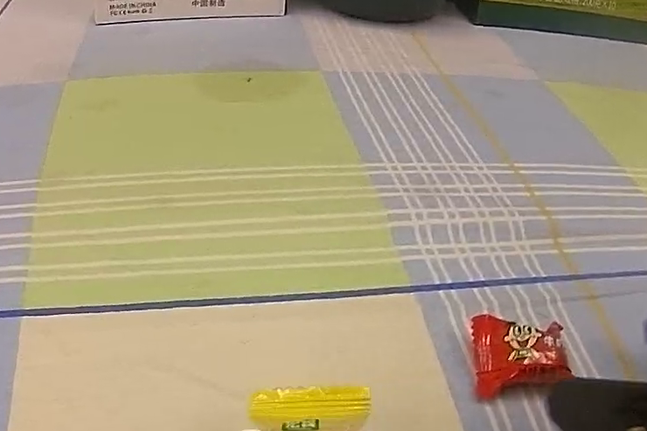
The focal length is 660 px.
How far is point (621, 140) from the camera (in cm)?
35.0
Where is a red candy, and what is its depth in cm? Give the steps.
Location: (511, 353)
Opposite edges: (474, 359), (562, 338)
Apparent span = √((562 - 474)² + (359 - 338)²) = 90 px
Actual span ≈ 3.1 cm
Distance from the camera = focal length × actual span / apparent span = 660 × 3.1 / 90 = 22.7 cm
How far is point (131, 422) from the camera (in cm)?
19.8
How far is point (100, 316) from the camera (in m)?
0.23
